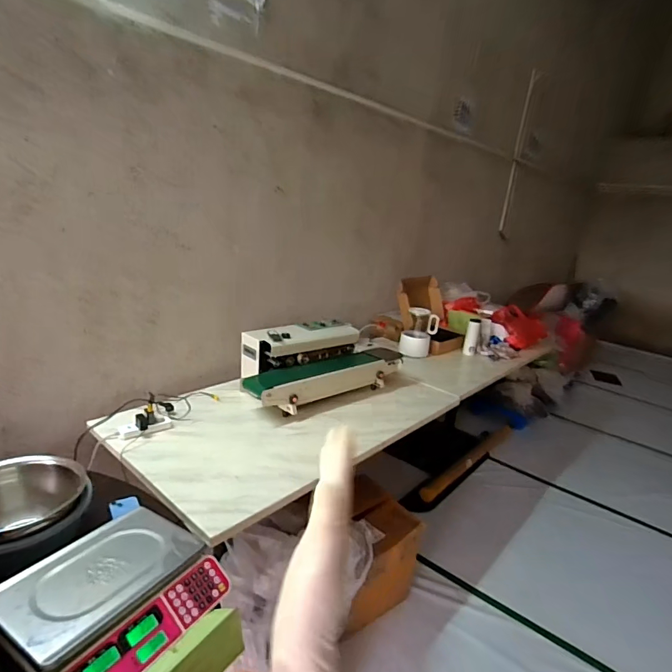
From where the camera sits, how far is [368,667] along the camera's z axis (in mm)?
1506

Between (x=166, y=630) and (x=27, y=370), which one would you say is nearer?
(x=166, y=630)

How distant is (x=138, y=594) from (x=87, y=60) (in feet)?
4.911

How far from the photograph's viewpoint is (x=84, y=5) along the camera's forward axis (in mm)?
1331

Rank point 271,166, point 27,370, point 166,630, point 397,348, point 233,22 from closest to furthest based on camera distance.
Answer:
point 166,630 < point 27,370 < point 233,22 < point 271,166 < point 397,348

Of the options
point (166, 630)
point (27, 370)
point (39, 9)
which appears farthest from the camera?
point (27, 370)

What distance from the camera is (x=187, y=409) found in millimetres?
1692

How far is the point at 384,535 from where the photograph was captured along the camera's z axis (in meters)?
1.611

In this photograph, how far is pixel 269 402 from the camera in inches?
65.51

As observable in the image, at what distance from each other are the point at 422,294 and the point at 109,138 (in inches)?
78.30

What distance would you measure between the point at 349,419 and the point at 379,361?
34.4 cm

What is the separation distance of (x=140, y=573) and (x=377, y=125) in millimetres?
2164

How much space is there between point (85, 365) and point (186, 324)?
42.8 cm

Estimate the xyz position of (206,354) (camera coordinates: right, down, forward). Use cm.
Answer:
(-58.5, 8.5, 197.8)

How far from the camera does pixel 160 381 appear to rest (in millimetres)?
1827

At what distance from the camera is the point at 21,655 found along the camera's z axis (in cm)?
66.0

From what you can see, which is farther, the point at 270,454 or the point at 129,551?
the point at 270,454

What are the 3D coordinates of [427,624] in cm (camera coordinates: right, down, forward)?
(36.5, 116.6, 174.7)

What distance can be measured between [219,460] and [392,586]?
2.822 feet

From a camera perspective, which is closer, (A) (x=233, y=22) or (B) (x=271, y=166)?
(A) (x=233, y=22)

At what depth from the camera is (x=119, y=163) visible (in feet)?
4.967

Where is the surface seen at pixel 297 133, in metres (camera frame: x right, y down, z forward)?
(-0.182, -0.930, 2.119)

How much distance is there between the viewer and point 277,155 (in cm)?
213.0
